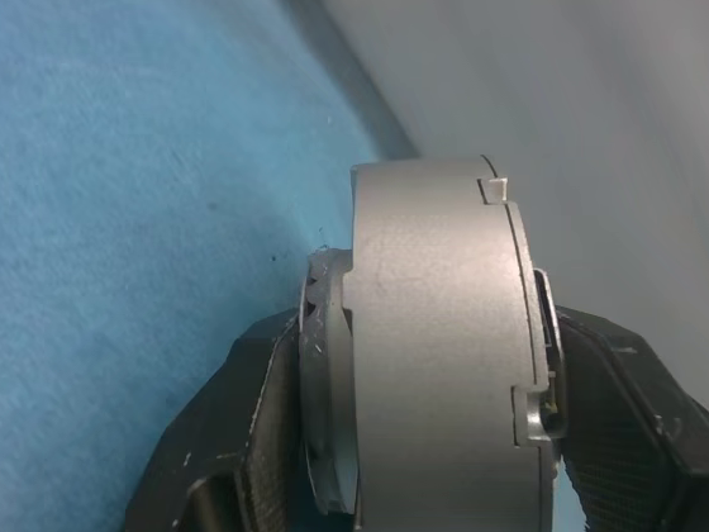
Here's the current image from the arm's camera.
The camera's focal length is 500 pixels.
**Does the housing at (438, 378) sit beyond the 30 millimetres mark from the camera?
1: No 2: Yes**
2

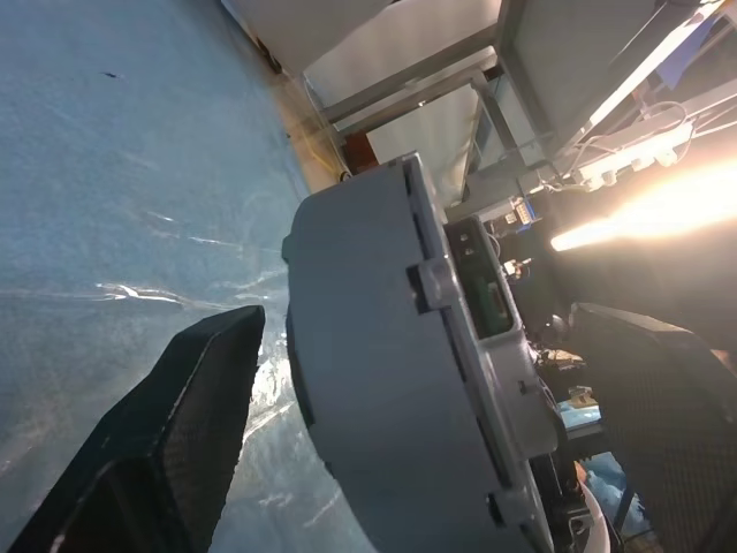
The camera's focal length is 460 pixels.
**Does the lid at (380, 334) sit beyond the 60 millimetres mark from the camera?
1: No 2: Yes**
2

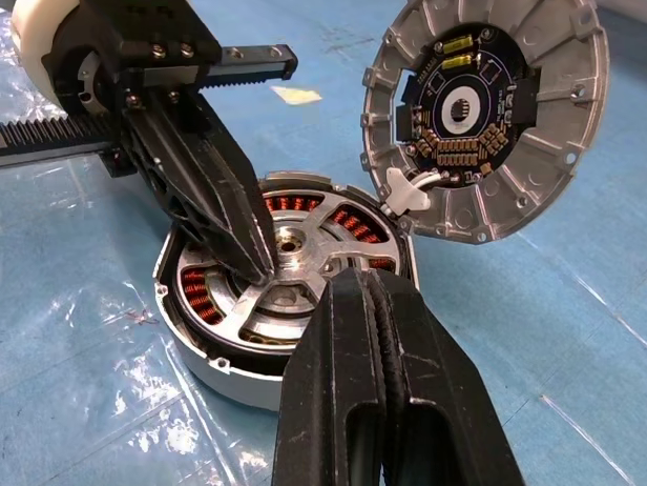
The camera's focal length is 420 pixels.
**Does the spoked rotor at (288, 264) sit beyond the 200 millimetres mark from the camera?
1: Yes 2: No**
2

